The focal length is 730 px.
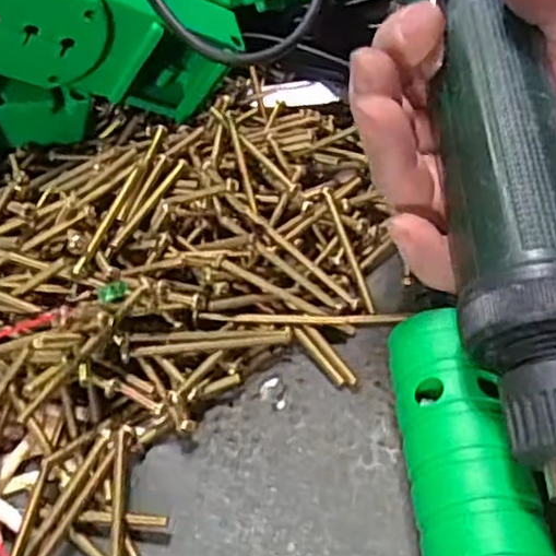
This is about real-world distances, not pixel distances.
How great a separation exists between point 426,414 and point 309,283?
8.5 centimetres

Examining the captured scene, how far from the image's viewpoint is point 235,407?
255 millimetres

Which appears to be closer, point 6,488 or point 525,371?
point 525,371

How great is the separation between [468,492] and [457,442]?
0.013 m

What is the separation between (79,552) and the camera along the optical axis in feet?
0.768

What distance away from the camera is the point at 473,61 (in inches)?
8.46

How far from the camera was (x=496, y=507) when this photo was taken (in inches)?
7.24

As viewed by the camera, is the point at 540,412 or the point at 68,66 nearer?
the point at 540,412

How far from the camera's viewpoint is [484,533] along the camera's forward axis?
0.181 m

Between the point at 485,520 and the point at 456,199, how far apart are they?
89 mm

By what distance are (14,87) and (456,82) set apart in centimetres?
18.3

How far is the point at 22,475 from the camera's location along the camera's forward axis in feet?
0.828

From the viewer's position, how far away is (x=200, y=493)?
0.239m

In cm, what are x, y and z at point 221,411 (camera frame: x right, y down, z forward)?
(-1.9, 4.5, 25.5)

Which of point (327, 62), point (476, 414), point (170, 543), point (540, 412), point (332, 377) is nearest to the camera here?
point (540, 412)

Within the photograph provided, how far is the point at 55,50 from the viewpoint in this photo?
0.284m

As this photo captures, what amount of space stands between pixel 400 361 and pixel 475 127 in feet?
0.238

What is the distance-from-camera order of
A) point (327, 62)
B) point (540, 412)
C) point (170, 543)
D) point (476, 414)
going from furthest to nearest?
point (327, 62)
point (170, 543)
point (476, 414)
point (540, 412)

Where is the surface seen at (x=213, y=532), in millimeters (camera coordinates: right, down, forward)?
(-19, 77, 232)

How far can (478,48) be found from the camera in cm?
21.6

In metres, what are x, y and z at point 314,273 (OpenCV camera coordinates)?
(0.014, -0.002, 0.279)

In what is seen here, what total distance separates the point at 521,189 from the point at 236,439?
12.3 centimetres

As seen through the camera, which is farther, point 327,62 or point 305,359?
point 327,62
